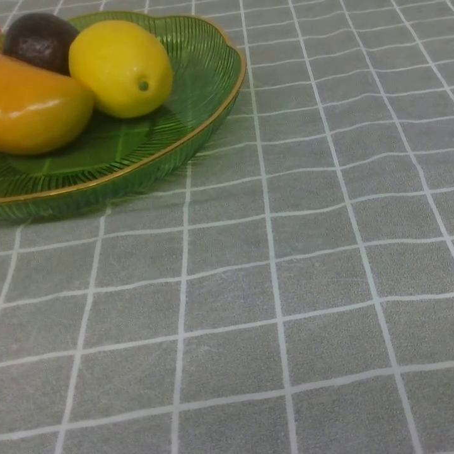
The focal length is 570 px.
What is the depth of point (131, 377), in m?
0.26
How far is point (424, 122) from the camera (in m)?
0.38
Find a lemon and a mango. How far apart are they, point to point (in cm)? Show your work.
Lemon: pixel (120, 65), depth ~ 37.1 cm
Mango: pixel (10, 106), depth ~ 34.8 cm
Gap across the image ~ 6.7 cm
Depth gap = 37.1 - 34.8 = 2.3 cm
Total distance = sqrt(gap across the image**2 + depth gap**2) = sqrt(6.7**2 + 2.3**2) = 7.1 cm
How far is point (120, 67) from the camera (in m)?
0.37
